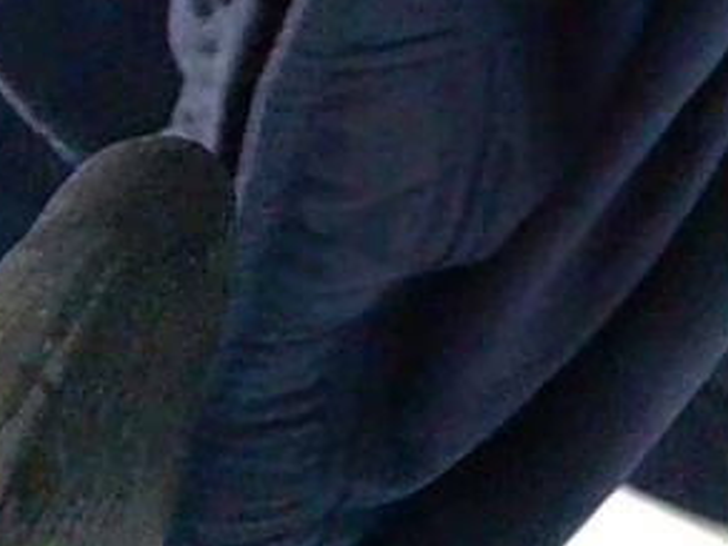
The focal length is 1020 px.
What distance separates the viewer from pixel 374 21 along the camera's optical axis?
101 mm

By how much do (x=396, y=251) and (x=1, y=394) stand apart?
0.06 meters

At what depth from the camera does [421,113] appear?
11.1 centimetres

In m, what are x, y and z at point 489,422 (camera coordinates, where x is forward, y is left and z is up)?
(0.146, -0.018, -0.021)

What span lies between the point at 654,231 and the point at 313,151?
1.70 inches

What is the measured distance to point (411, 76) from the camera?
0.353ft

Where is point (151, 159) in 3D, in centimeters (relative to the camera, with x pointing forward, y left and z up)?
(9.0, 1.8, 1.0)

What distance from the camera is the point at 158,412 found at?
0.278 feet

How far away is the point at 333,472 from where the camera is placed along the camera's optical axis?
5.91 inches

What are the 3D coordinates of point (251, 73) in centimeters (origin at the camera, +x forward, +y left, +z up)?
(11.8, 1.3, 2.3)

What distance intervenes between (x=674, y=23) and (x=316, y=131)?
0.130ft

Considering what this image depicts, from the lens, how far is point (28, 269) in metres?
0.07

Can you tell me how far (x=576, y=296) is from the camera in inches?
5.16

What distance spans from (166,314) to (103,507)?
0.051 ft

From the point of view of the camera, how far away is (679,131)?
0.11 metres

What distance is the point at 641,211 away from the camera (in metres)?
0.12

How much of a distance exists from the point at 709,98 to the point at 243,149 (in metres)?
0.05
